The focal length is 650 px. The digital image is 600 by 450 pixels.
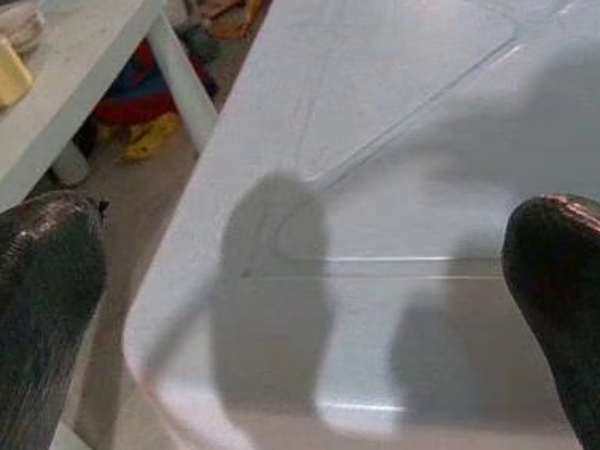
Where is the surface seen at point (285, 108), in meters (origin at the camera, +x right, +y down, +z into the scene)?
(-0.005, -0.037, 0.203)

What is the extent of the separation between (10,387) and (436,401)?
79 mm

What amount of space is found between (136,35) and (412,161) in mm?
945

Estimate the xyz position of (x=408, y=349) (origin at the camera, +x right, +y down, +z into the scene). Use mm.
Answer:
(21, 24, 130)

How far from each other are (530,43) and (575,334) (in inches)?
4.93

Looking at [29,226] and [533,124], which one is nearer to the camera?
[29,226]

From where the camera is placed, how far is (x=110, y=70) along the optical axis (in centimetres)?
95.9

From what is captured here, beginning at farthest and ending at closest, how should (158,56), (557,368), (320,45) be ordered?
1. (158,56)
2. (320,45)
3. (557,368)

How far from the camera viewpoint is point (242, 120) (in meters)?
0.204

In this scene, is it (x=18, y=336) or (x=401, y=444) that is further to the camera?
(x=401, y=444)

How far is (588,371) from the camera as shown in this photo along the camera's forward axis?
0.281ft

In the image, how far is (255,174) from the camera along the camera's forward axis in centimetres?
18.3

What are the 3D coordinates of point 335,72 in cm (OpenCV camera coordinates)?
(1.1, -5.0, 21.1)

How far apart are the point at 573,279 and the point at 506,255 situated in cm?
1.9

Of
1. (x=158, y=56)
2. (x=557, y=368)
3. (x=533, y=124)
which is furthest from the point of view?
(x=158, y=56)

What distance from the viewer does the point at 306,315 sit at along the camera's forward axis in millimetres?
143

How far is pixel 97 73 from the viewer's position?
93.1 centimetres

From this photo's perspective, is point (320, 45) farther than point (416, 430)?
Yes

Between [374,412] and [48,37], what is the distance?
105.9 centimetres

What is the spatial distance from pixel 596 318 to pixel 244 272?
0.295 feet

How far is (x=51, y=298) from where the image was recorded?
0.083 meters

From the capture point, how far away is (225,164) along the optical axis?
19.0 centimetres

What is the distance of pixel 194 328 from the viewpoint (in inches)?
5.90
